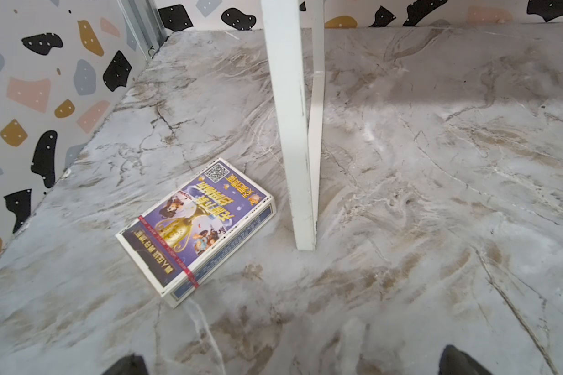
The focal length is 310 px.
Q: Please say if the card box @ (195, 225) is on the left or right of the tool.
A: Left.
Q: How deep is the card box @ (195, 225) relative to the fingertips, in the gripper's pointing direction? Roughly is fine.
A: 10 centimetres.
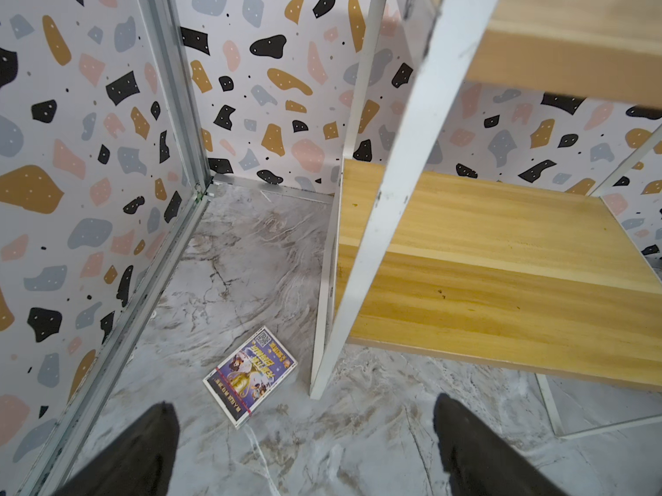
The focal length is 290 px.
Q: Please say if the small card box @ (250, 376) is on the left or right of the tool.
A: Left.
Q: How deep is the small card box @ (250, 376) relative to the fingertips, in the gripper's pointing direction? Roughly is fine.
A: 17 centimetres.
